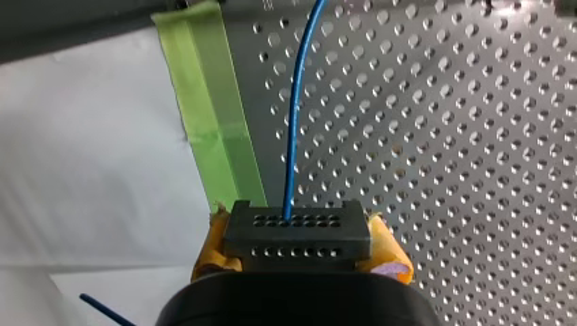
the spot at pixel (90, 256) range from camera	0.399 metres.
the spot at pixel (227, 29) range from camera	0.303 metres.
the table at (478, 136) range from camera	0.325 metres.
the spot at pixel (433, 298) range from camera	0.380 metres.
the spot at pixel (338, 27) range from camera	0.297 metres.
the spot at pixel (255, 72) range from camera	0.314 metres.
